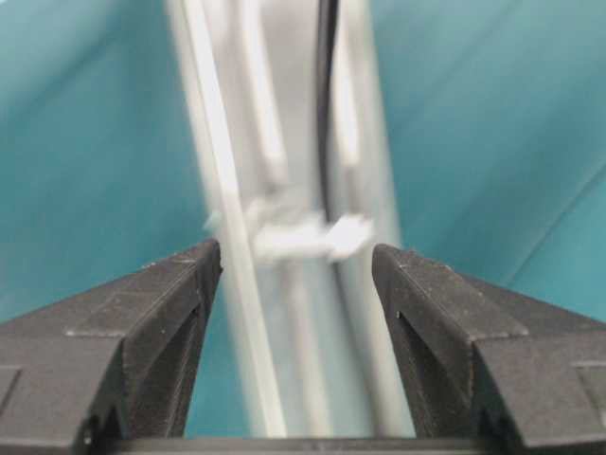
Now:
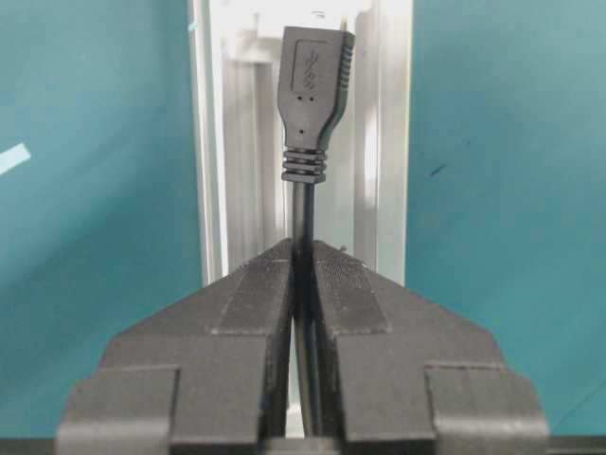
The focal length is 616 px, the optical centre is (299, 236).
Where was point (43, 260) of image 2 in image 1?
[33, 101]
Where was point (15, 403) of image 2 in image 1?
[30, 241]
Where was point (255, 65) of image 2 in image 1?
out of view
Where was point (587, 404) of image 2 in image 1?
[562, 218]
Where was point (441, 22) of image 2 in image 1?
out of view
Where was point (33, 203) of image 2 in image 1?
[15, 47]
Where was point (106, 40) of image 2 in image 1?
out of view
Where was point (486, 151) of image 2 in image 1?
out of view
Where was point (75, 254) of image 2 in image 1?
[61, 94]
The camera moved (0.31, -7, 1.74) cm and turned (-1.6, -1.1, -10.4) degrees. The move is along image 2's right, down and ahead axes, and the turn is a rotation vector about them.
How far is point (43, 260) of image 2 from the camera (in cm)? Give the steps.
In image 1: (33, 101)
Lens distortion: small
Without the rotation = (33, 101) rotated by (1.6, 1.1, 10.4) degrees = (75, 39)
Disparity in y = 39 - 260 = -221 px
Pixels from centre = 39 - 236 = -197 px
Depth = (focal length * move down - pixels from centre * move ahead) / disparity = (616 * (-7) - (-197) * 1.74) / (-221) = (-4312 - (-342.78)) / (-221) = -3969.22 / (-221) = 18.0 cm
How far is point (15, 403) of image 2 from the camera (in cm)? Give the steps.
In image 1: (30, 241)
Lens distortion: small
Without the rotation = (30, 241) rotated by (1.6, 1.1, 10.4) degrees = (49, 177)
Disparity in y = 177 - 403 = -226 px
Pixels from centre = 177 - 236 = -59 px
Depth = (focal length * move down - pixels from centre * move ahead) / disparity = (616 * (-7) - (-59) * 1.74) / (-226) = (-4312 - (-102.66)) / (-226) = -4209.34 / (-226) = 18.6 cm
